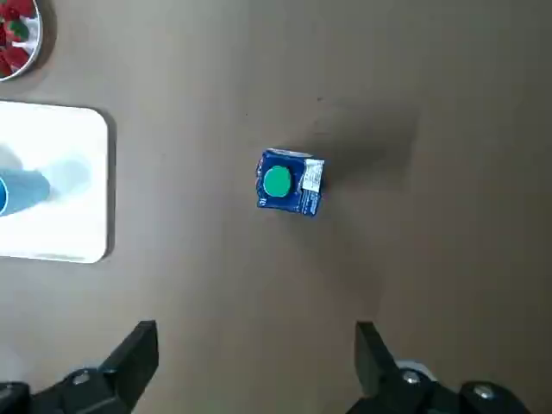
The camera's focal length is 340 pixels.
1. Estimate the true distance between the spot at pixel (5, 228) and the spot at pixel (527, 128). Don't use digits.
ninety-one centimetres
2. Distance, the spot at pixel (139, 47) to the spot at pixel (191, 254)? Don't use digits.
thirty-six centimetres
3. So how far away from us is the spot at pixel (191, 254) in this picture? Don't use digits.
fifty-nine centimetres
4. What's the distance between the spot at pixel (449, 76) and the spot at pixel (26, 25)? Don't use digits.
sixty-eight centimetres
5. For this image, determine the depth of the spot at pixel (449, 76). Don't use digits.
fifty-four centimetres
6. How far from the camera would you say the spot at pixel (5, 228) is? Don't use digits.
fifty-eight centimetres
